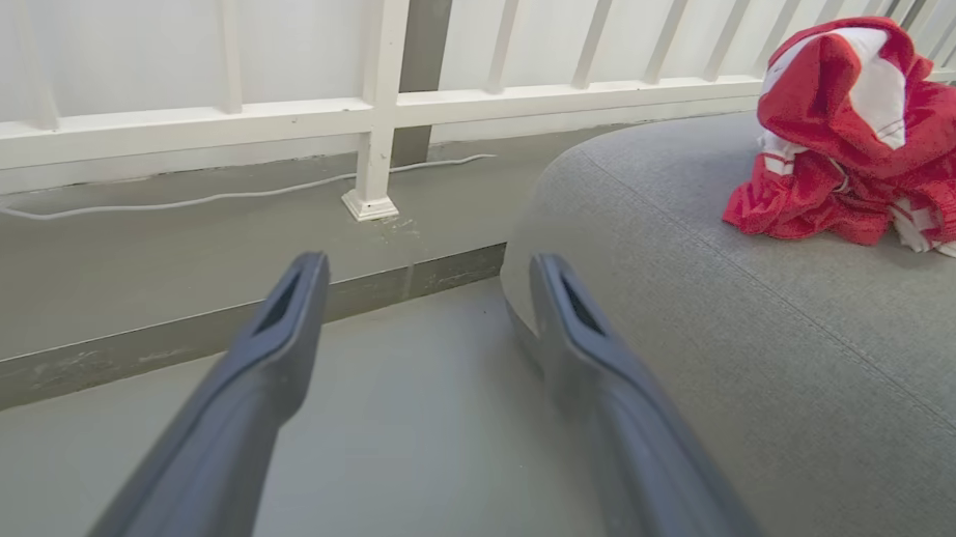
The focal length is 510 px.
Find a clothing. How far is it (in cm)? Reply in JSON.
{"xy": [858, 134], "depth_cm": 35.5}
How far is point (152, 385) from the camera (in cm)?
59.7
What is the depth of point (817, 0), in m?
1.126
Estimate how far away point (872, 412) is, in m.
0.332
